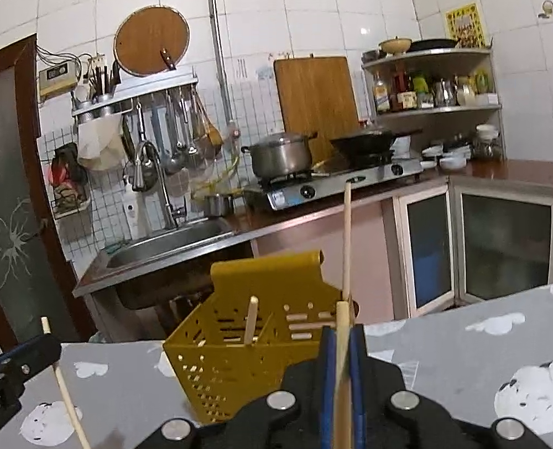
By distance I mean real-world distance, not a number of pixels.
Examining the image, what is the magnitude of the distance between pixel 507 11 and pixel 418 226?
132.4cm

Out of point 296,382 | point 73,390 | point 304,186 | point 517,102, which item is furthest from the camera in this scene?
point 517,102

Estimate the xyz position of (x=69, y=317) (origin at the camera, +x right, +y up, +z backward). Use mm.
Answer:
(-1080, -438, -1467)

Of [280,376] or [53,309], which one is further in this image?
[53,309]

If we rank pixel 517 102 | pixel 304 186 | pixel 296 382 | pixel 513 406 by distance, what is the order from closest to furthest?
pixel 296 382, pixel 513 406, pixel 304 186, pixel 517 102

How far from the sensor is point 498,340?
317 mm

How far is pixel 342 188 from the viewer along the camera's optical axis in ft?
4.17

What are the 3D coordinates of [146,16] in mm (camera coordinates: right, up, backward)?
(-678, 1002, -1353)

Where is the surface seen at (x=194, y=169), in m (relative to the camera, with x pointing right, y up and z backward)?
(-0.383, 0.254, -1.543)

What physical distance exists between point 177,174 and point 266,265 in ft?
4.31

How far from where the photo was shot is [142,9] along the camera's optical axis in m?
1.34

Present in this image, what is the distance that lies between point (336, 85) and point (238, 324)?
5.540ft

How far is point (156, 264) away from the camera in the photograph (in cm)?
100.6

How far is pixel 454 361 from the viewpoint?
1.027 ft

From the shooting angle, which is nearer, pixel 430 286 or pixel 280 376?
pixel 280 376

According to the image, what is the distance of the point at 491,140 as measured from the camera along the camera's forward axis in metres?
1.54

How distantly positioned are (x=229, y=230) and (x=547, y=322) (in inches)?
39.86

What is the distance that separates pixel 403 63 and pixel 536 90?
29.76 inches

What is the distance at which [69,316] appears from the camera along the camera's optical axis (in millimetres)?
1468

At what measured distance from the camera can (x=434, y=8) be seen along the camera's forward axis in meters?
1.71

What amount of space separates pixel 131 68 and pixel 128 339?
3.859 feet

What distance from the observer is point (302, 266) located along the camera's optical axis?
291mm

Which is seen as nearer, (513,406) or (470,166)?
(513,406)
